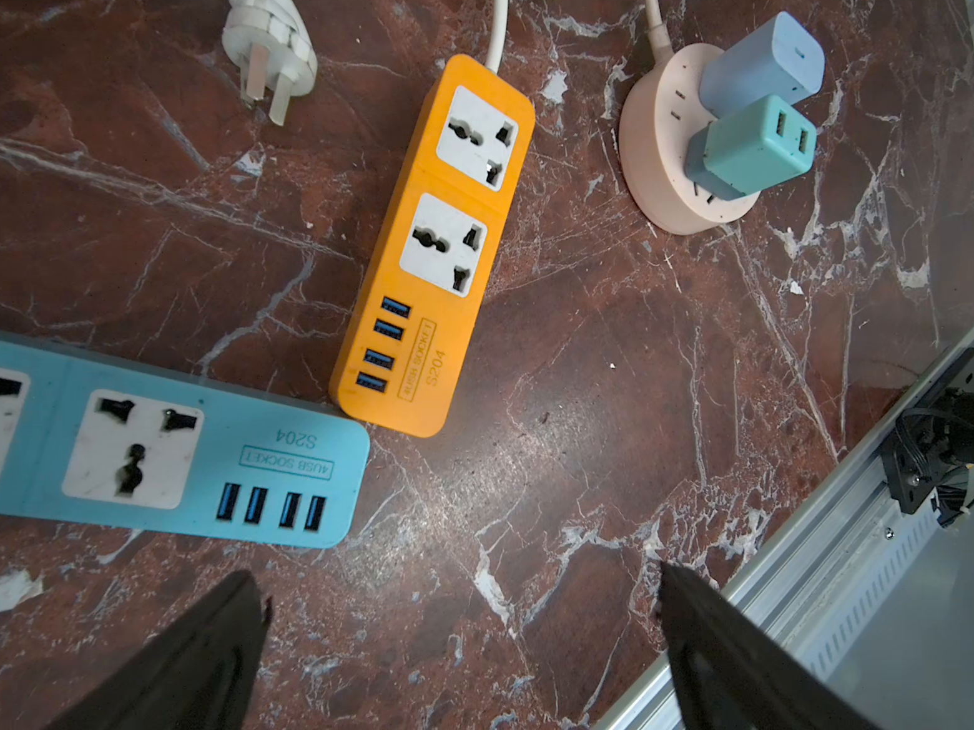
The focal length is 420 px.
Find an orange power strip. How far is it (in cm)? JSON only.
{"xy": [432, 254], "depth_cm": 18.4}
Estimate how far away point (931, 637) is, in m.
0.41
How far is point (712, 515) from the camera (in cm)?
29.6
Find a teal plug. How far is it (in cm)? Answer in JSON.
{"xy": [750, 151], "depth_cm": 21.1}
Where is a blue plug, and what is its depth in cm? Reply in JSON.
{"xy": [763, 67], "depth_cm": 21.8}
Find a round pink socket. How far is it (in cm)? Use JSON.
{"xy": [650, 129], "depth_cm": 23.9}
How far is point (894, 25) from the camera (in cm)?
39.1
